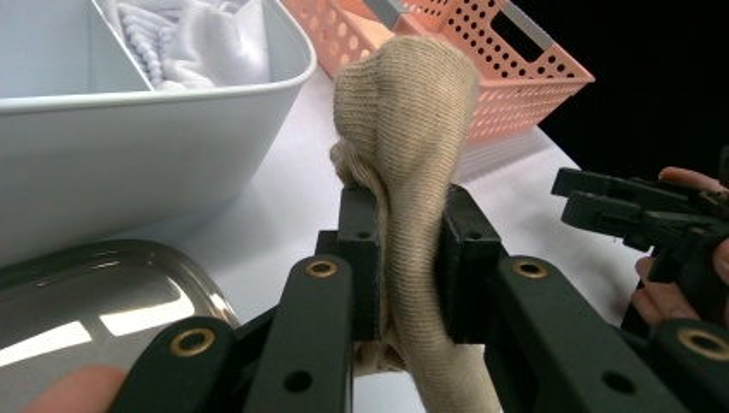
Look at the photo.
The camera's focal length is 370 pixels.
camera range to the point at <263, 195>: 7.8 inches.
the point at <341, 246> depth from viewpoint: 3.0 inches.
viewer distance to the point at <33, 326>: 4.6 inches.
sensor-to-point at <284, 59> distance: 6.5 inches.
